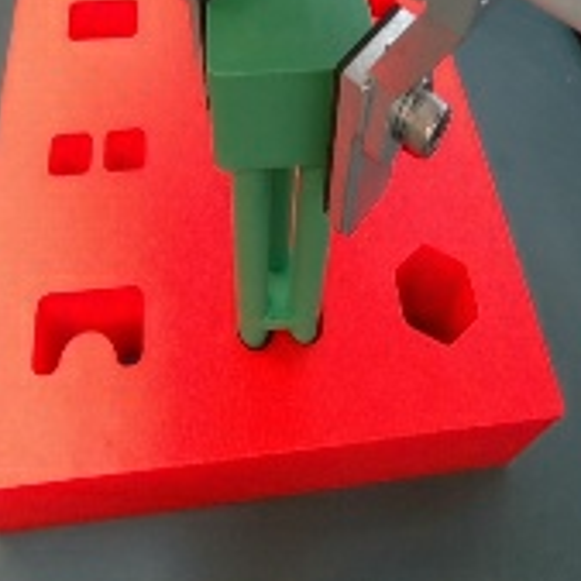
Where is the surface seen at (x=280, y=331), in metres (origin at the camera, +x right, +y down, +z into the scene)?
(-0.004, 0.012, 0.214)

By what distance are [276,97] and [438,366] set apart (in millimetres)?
124

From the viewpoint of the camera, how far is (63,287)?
0.688ft

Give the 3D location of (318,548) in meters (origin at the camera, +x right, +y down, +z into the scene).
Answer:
(0.011, 0.081, 0.232)

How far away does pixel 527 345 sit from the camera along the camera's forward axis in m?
0.224

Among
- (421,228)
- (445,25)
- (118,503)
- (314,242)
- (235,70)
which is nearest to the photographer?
(445,25)

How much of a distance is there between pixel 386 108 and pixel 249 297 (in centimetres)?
9.3

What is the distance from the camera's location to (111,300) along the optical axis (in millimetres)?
217

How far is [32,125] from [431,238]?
7.28 inches

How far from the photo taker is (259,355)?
20.9cm

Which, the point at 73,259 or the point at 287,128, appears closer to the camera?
the point at 287,128

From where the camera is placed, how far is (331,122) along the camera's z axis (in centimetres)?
12.6

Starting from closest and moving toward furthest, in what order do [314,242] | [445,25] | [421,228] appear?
[445,25]
[314,242]
[421,228]

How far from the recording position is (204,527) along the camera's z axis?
0.752 ft

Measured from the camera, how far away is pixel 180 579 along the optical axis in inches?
8.69

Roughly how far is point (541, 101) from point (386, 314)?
0.672 feet

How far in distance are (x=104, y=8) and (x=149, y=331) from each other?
0.151 meters

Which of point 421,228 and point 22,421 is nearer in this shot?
point 22,421

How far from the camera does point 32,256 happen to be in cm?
21.3

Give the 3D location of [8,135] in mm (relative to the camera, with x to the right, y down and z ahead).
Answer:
(-129, -53, 234)

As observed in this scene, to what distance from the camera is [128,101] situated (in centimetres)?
24.9
